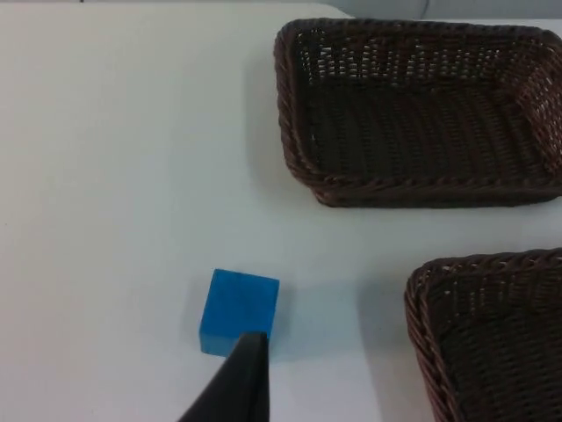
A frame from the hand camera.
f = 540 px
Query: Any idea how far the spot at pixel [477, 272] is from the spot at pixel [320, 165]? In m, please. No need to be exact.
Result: ~0.17 m
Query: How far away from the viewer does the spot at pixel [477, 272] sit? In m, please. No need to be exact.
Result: ~0.40 m
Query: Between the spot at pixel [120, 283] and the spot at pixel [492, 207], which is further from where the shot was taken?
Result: the spot at pixel [492, 207]
